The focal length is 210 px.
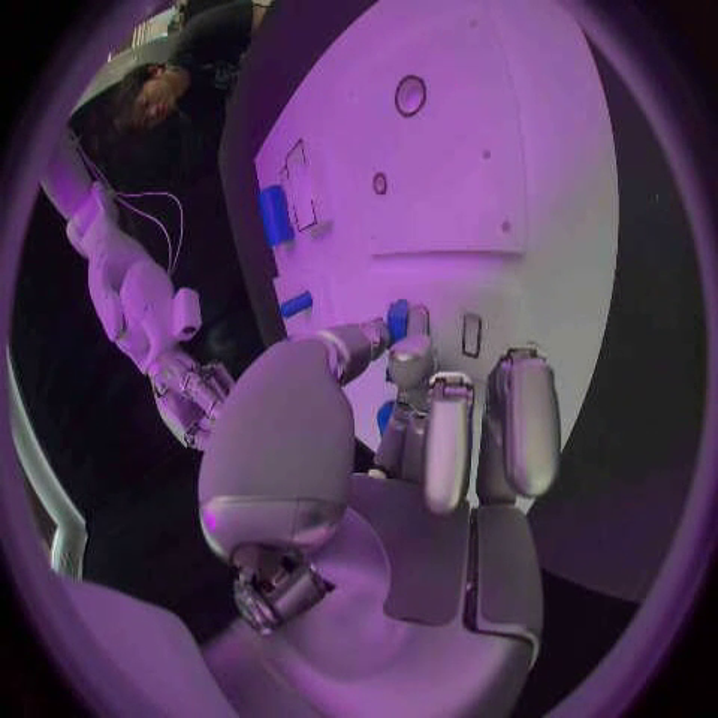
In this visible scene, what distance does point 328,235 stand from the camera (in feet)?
0.594

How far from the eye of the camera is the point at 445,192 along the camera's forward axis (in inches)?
3.76

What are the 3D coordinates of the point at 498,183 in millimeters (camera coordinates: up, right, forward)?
(72, 69, 75)

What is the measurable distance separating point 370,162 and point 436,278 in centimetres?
8.3

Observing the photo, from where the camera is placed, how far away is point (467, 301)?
114 millimetres

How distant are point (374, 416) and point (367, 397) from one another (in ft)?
0.074

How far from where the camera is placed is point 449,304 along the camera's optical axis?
0.405 feet

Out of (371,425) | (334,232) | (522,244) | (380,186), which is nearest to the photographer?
(522,244)

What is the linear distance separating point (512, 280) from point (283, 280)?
282 millimetres

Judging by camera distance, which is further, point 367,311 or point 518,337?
point 367,311

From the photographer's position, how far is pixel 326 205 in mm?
163

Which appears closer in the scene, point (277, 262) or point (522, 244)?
point (522, 244)

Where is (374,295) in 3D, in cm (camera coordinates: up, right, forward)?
(4.3, 0.9, 16.7)

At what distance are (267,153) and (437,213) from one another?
0.819 feet

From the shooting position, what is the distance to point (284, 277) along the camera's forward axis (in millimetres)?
273

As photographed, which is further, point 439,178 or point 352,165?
point 352,165

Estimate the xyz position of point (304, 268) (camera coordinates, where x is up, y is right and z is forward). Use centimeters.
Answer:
(8.8, -7.1, 23.0)

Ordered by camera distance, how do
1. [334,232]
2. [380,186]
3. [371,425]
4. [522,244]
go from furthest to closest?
1. [371,425]
2. [334,232]
3. [380,186]
4. [522,244]

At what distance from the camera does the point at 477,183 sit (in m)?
0.082

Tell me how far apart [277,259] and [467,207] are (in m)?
0.266

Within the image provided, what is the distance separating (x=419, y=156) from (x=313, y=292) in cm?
16.9

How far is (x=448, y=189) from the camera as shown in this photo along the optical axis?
0.307 feet

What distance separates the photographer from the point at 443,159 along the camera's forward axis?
8.8 centimetres
